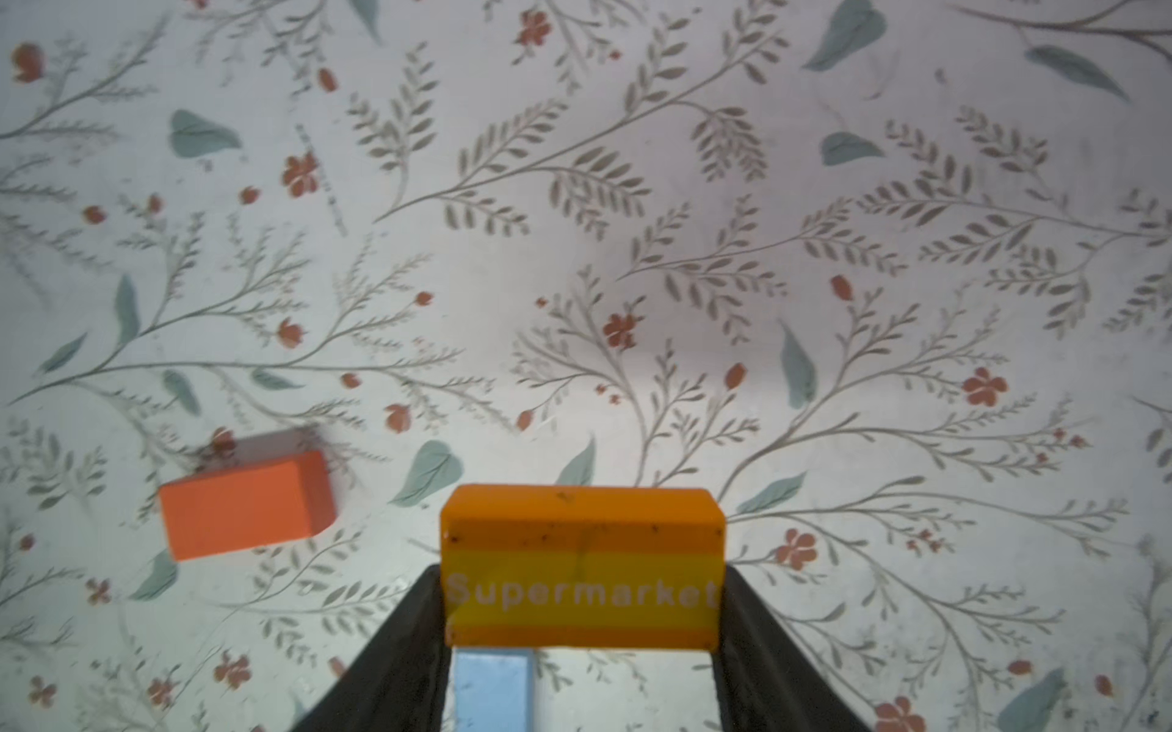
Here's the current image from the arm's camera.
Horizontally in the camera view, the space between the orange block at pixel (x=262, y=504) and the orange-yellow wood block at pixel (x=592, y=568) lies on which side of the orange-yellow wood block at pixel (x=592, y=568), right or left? left
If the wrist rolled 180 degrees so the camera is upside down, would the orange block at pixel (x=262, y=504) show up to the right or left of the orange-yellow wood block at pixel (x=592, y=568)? right
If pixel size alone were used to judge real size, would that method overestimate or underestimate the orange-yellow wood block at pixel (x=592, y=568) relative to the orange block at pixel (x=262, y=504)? overestimate
